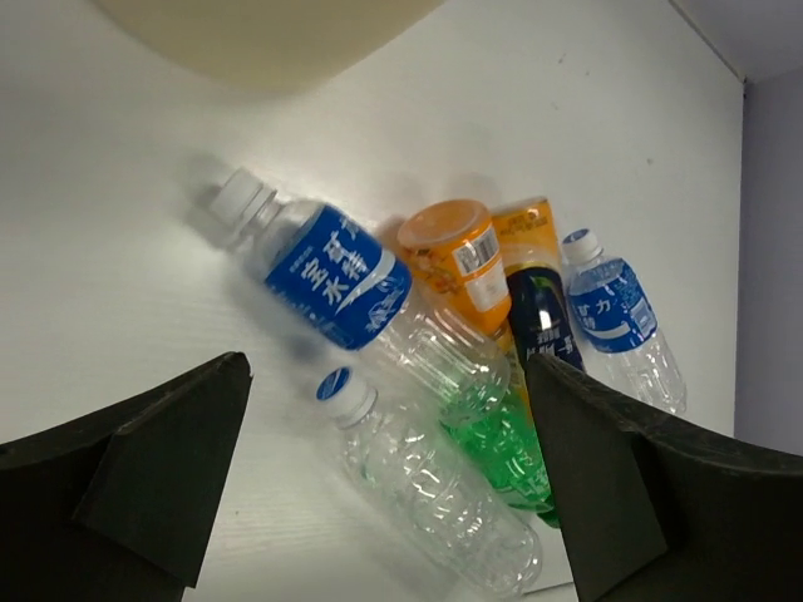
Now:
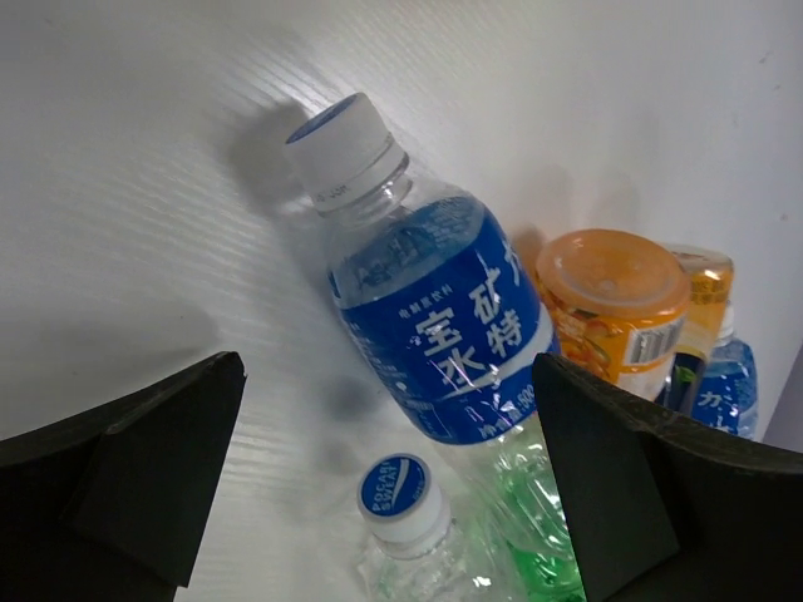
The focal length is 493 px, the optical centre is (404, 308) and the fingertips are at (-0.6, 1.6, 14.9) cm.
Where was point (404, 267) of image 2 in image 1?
[287, 246]
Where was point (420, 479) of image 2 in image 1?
[346, 374]
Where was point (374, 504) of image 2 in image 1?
[322, 396]
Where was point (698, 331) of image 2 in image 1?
[535, 249]
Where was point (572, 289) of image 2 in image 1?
[416, 240]
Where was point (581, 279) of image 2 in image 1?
[421, 233]
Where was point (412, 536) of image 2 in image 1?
[349, 407]
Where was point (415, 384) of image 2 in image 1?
[317, 310]
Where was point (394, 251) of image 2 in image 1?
[282, 241]
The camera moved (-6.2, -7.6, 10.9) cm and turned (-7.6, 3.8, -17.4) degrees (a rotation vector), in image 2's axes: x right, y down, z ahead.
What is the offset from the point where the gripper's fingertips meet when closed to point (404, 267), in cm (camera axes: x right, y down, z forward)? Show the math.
Same point in image 1: (287, 246)
Lens distortion: small
Corrected for the turn = (287, 246) rotated by (7.6, -3.8, 17.4) degrees = (284, 138)
Disparity in y = 138 − 267 = -129 px
Pixels from centre = 138 − 308 = -170 px
Depth = (focal length × move down − pixels from centre × move ahead) / disparity = (493 × (-7.6) − (-170) × 10.9) / (-129) = (-3746.8 − (-1853)) / (-129) = -1893.8 / (-129) = 14.7 cm
Right of the camera = (x − centre x) × depth / focal length = (404 − 404) × 14.7 / 493 = 0.0 cm
Down from the camera = (y − centre y) × depth / focal length = (267 − 308) × 14.7 / 493 = -1.2 cm
From the fingertips = (right, down, depth) − fingertips = (0.0, -1.2, 14.7) − (-0.6, 1.6, 14.9) = (0.6, -2.8, -0.2) cm
Between the fingers? no
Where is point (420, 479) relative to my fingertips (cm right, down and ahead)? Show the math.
Same point in image 1: (346, 374)
Lens distortion: small
Corrected for the turn = (346, 374) rotated by (7.6, -3.8, 17.4) degrees = (306, 284)
Disparity in y = 284 − 479 = -195 px
Pixels from centre = 284 − 308 = -24 px
Depth = (focal length × move down − pixels from centre × move ahead) / disparity = (493 × (-7.6) − (-24) × 10.9) / (-195) = (-3746.8 − (-261.6)) / (-195) = -3485.2 / (-195) = 17.9 cm
Right of the camera = (x − centre x) × depth / focal length = (420 − 404) × 17.9 / 493 = 0.6 cm
Down from the camera = (y − centre y) × depth / focal length = (479 − 308) × 17.9 / 493 = 6.2 cm
From the fingertips = (right, down, depth) − fingertips = (0.6, 6.2, 17.9) − (-0.6, 1.6, 14.9) = (1.2, 4.6, 3.0) cm
Between the fingers? no
